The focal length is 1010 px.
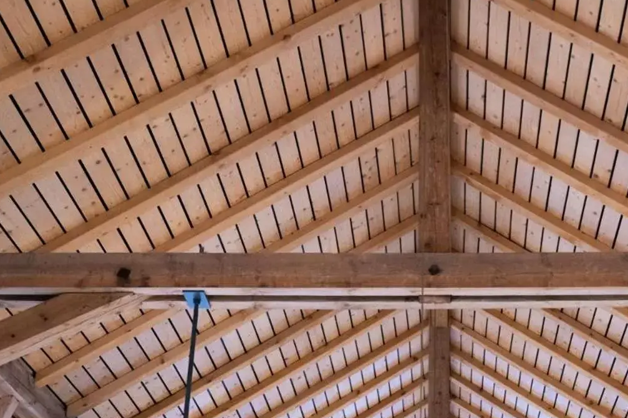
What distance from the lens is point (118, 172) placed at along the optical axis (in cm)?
655

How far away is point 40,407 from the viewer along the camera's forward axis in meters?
8.26

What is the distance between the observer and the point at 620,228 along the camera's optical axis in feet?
24.2

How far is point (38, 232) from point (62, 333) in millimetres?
767

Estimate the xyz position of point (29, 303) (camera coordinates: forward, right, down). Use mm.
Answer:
(6343, -1698, 564)

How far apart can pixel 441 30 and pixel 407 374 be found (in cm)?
557

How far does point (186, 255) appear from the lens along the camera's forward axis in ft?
20.4

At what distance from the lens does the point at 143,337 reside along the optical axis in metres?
8.25

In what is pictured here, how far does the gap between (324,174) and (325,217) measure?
0.74 m

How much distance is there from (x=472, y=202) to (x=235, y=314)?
85.0 inches

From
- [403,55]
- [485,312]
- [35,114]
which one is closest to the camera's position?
[35,114]

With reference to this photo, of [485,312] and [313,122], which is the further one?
[485,312]

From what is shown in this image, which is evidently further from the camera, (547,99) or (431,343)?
(431,343)

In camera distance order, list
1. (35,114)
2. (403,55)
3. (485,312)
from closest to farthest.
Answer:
(35,114) → (403,55) → (485,312)

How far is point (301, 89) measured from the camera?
6754 mm

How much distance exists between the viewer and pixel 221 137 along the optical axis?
22.2ft

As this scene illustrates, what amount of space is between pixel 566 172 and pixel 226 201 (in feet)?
7.97

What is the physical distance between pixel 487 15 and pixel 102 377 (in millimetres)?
4438

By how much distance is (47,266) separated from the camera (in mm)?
6150

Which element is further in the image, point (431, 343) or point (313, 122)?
point (431, 343)

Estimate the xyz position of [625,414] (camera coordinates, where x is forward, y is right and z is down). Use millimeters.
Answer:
(9687, 3048, 2026)

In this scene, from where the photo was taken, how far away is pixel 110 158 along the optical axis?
6.43 m

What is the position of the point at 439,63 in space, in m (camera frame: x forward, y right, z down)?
(6.68, 0.84, -0.98)
